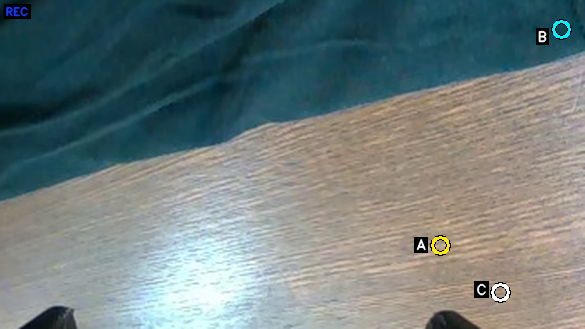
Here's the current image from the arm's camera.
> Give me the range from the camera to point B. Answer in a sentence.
From where the picture was taken, point B is about 16.7 centimeters away.
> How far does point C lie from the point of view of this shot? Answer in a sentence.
From the lens, point C is about 23.4 centimeters away.
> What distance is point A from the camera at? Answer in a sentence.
The camera sees point A at a depth of 23.2 centimeters.
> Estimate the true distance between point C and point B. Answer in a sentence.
A straight line from point C to point B would be 11.3 centimeters long.
